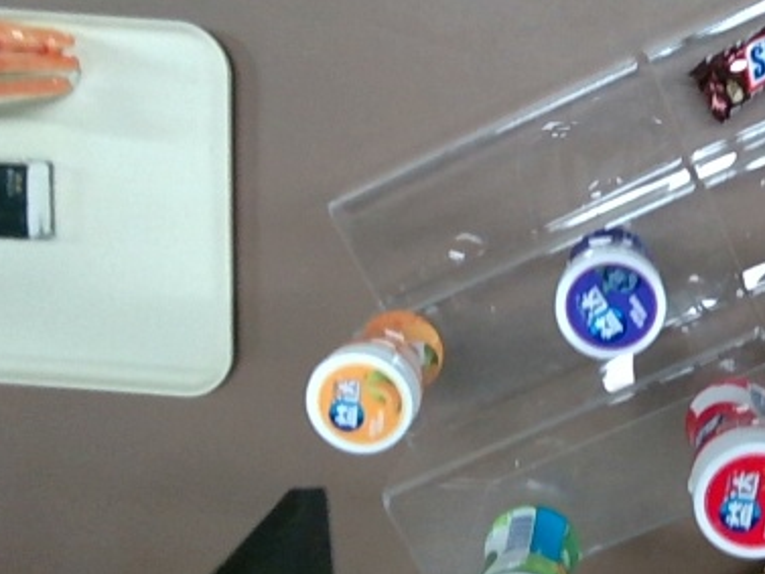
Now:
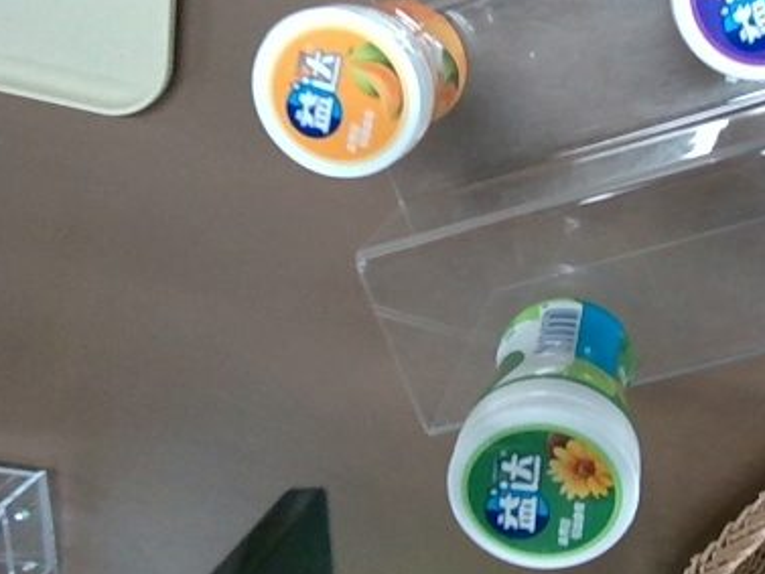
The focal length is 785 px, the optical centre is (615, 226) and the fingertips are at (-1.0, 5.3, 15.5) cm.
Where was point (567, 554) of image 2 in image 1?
out of view
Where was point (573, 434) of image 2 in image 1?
out of view
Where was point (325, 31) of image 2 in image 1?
[348, 367]
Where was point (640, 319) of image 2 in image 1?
[579, 511]
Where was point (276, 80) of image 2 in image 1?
[321, 398]
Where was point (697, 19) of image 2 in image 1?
[573, 328]
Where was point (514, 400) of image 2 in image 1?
out of view
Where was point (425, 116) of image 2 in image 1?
[417, 401]
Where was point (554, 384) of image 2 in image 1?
out of view
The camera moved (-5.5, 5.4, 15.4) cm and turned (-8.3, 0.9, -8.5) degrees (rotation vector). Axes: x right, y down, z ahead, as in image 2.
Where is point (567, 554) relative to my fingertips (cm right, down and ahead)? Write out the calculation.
Match in image 1: out of view, so can't triangulate
Depth by eye ≈ 22.9 cm
Right of the camera = (x - centre x) * depth / focal length = (567 - 615) * 22.9 / 785 = -1.4 cm
Down from the camera = (y - centre y) * depth / focal length = (554 - 226) * 22.9 / 785 = 9.6 cm
Offset = (right, down, depth) - fingertips = (-1.4, 9.6, 22.9) - (-1.0, 5.3, 15.5) = (-0.4, 4.3, 7.4) cm
Between the fingers? no
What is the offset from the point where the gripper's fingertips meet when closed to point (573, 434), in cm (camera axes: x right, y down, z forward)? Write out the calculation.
Match in image 1: out of view, so can't triangulate
Depth by eye ≈ 21.6 cm
Right of the camera = (x - centre x) * depth / focal length = (573 - 615) * 21.6 / 785 = -1.2 cm
Down from the camera = (y - centre y) * depth / focal length = (434 - 226) * 21.6 / 785 = 5.7 cm
Offset = (right, down, depth) - fingertips = (-1.2, 5.7, 21.6) - (-1.0, 5.3, 15.5) = (-0.2, 0.4, 6.1) cm
Between the fingers? no
